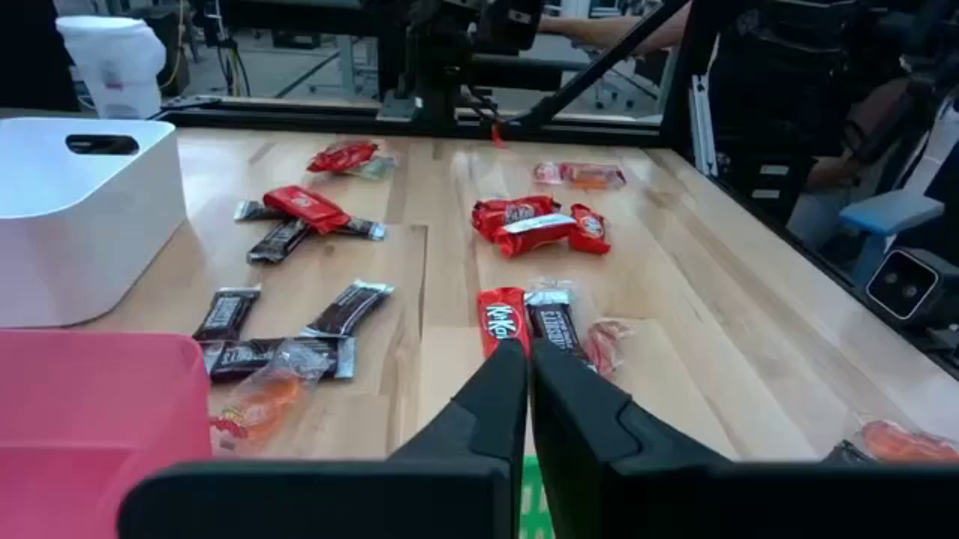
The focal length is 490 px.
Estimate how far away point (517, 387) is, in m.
0.080
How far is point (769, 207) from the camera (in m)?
0.788
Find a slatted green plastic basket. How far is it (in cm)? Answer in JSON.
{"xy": [534, 509], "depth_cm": 22.4}
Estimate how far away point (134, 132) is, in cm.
42.1
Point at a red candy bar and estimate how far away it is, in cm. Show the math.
Position in the image: (501, 309)
Edge pixels: (479, 326), (525, 320)
Size in the image = sqrt((525 - 479)**2 + (326 - 320)**2) = 46 px
Physical size ~ 3.2 cm
Depth = focal length * physical size / size in the image = 490 * 3.2 / 46 = 34.1 cm
